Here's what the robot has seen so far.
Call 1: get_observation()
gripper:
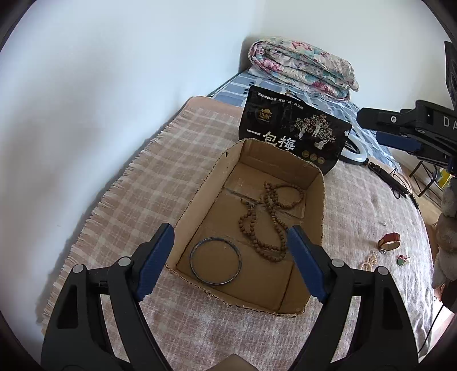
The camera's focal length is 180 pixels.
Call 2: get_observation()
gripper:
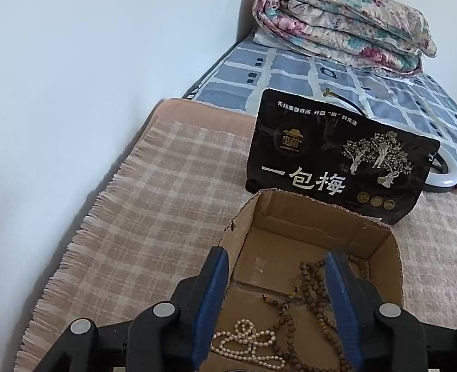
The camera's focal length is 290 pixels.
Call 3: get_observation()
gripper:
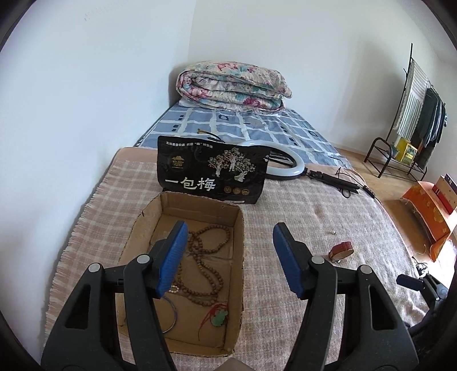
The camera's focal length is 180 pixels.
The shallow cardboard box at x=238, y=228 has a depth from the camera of 12.0 in.
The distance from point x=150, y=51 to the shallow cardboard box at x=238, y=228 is 29.7 in.
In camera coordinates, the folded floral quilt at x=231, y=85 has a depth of 38.9 in.
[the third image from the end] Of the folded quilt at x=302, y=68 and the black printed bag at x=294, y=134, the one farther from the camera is the folded quilt.
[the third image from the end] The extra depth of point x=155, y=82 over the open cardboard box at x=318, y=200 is 2.4 in.
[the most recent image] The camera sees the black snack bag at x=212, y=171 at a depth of 14.8 in.
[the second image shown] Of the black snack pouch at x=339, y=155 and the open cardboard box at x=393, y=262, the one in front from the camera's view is the open cardboard box.
